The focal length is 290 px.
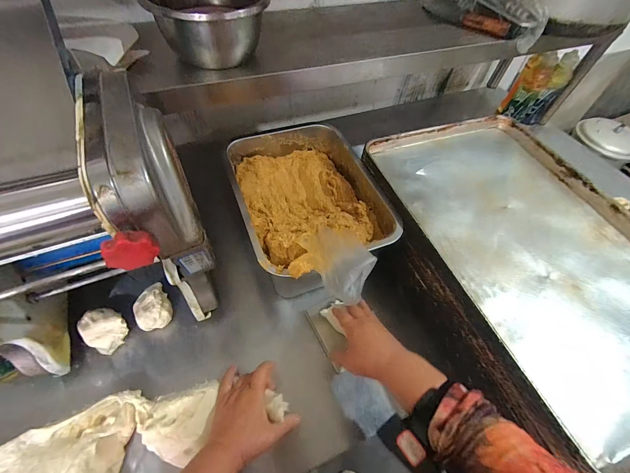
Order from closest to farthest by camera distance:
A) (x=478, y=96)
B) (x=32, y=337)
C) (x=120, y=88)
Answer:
1. (x=120, y=88)
2. (x=32, y=337)
3. (x=478, y=96)

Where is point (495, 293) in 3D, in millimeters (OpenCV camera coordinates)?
(285, 89, 459)

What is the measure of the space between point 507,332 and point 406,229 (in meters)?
0.215

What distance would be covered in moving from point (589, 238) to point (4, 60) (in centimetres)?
88.9

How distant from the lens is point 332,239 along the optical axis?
1.548 ft

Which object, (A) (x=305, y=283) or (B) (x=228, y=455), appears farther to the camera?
(A) (x=305, y=283)

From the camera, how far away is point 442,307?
1.588 feet

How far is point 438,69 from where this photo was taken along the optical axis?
3.292 ft

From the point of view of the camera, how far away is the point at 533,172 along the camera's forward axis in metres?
0.630

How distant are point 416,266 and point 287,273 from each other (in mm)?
237

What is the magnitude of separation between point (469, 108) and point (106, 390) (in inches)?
54.41

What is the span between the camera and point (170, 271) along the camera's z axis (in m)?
0.398

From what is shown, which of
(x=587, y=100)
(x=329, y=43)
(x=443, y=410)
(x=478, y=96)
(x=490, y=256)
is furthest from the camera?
(x=587, y=100)

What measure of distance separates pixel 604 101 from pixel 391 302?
1.953 metres

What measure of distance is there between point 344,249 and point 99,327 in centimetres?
42.5

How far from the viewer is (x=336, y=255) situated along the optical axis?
17.41 inches

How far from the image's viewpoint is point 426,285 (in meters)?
0.512

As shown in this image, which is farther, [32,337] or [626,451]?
[32,337]

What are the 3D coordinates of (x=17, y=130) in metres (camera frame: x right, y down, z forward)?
(-0.342, -0.122, 0.336)

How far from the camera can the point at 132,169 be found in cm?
27.0

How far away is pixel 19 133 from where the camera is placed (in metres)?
0.336

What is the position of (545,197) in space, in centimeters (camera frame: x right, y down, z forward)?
(46.5, -7.8, 58.9)

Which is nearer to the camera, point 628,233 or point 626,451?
point 626,451
